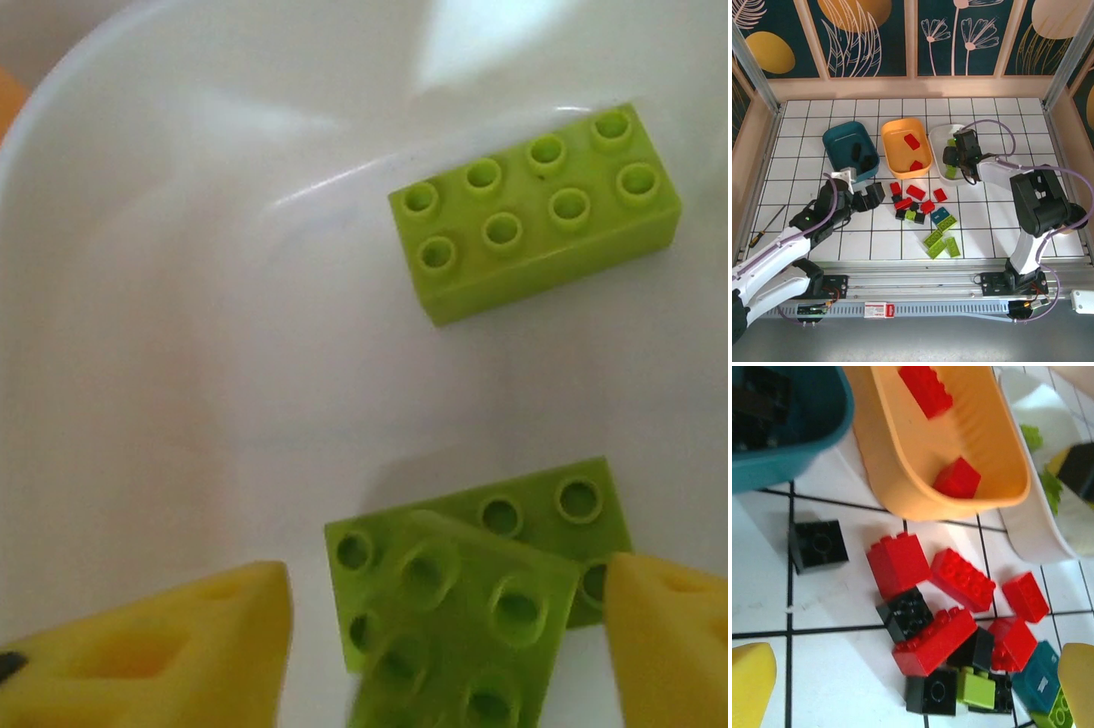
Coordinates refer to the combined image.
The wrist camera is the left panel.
How far is the blurred lime lego @ x=455, y=645 from my fingertips? Reply in plain English.
Answer:
The gap from the gripper tips to the blurred lime lego @ x=455, y=645 is around 0.020 m.
Forward distance along the tool axis, fingertips to the white container @ x=131, y=349? Reply in plain English.
Answer:
The forward offset of the white container @ x=131, y=349 from the gripper's fingertips along the gripper's pointing direction is 0.064 m.
Is the white container @ x=131, y=349 on the gripper's right or left side? Reply in plain English.
Answer:
The lateral correction needed for the white container @ x=131, y=349 is to the left.
